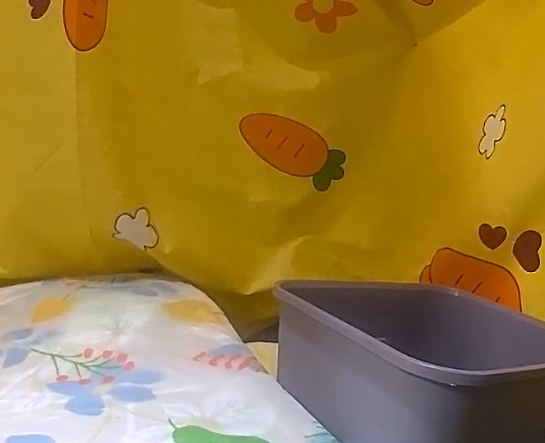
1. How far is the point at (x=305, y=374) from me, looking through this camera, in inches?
15.3
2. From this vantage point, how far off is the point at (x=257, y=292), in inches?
29.4
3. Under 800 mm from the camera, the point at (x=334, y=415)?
yes
